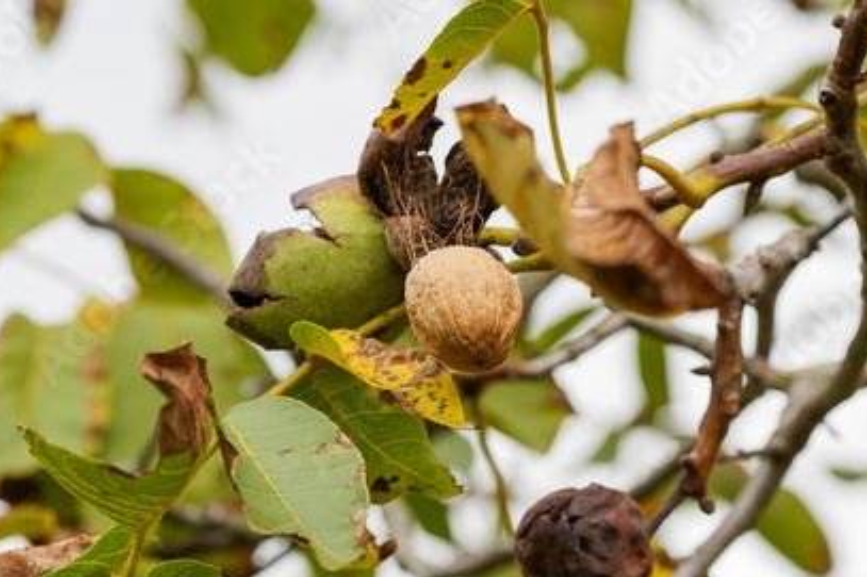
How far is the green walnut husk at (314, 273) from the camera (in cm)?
100.0
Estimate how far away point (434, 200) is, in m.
1.01
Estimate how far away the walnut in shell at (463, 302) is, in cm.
95.4
